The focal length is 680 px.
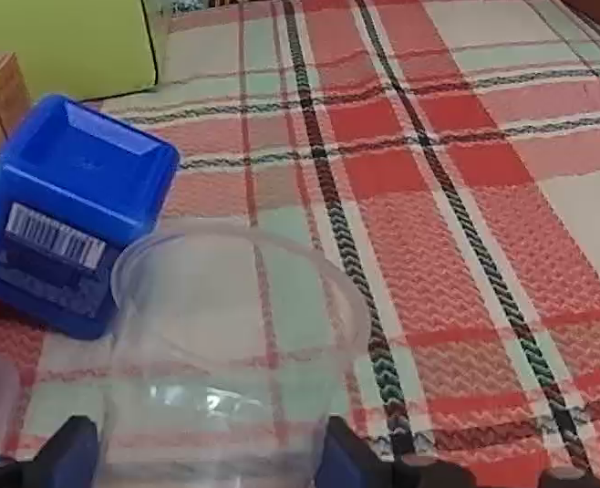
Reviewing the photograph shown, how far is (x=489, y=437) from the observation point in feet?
0.60

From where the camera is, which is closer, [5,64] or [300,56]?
[5,64]

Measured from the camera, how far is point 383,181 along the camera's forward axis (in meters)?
0.29

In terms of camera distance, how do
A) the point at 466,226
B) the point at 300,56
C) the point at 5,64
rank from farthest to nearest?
the point at 300,56 → the point at 466,226 → the point at 5,64

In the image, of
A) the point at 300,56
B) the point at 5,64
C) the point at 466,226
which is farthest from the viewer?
the point at 300,56

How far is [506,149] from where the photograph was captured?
1.001ft

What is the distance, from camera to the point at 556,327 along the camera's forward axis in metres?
0.21

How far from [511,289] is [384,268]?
0.152 feet

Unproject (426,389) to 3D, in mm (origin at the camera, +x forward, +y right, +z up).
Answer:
(196, 38, -43)

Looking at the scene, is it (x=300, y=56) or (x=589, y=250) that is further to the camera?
(x=300, y=56)

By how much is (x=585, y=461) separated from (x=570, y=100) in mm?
221

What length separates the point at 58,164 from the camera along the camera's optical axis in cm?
19.4

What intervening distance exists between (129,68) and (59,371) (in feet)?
0.66

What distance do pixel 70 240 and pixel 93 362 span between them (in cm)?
4.4

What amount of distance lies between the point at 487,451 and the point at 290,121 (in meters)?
0.20

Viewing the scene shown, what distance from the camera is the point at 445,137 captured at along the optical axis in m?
0.32

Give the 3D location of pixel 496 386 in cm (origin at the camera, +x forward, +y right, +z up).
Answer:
(19.7, 6.0, -4.2)

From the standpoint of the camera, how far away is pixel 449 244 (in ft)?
0.83

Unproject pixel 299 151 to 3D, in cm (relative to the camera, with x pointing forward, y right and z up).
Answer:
(31.2, 0.0, 4.2)

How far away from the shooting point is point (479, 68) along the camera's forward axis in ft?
1.20

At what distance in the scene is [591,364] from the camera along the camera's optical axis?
0.20 m

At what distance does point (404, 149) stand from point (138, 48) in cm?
15.3
